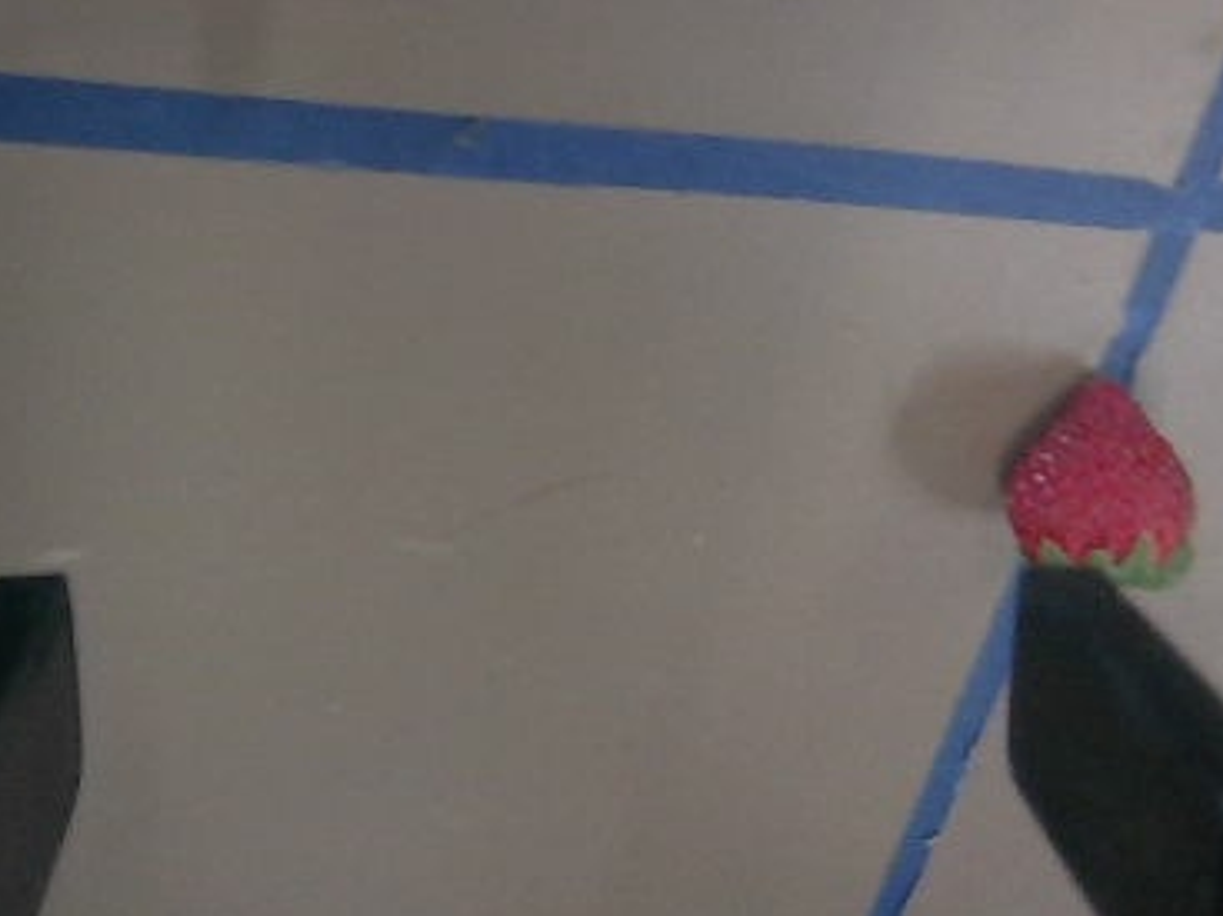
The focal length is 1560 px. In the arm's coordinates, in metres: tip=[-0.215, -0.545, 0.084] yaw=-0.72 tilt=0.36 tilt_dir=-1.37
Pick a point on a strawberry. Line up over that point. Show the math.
Strawberry: pixel (1101, 494)
Spot straight below the gripper: (351, 272)
Offset right in the picture ≈ 0.128 m
Offset up in the picture ≈ -0.053 m
Picture right, in the arm's axes = (cos(yaw), sin(yaw)) = (cos(-0.72), sin(-0.72)) = (0.752, -0.659)
Picture up, in the arm's axes = (-sin(yaw), cos(yaw)) = (0.659, 0.752)
Move = offset right × picture right + offset up × picture up = 0.128 × (0.752, -0.659) + (-0.053) × (0.659, 0.752) = (0.061, -0.124) m
Target = tip + move = (-0.215, -0.545) + (0.061, -0.124) = (-0.154, -0.669) m
Distance to move = √(0.061² + (-0.124)²) = 0.138 m
Already lined up (within 0.02 m)? 0.138 ≥ 0.02, so no
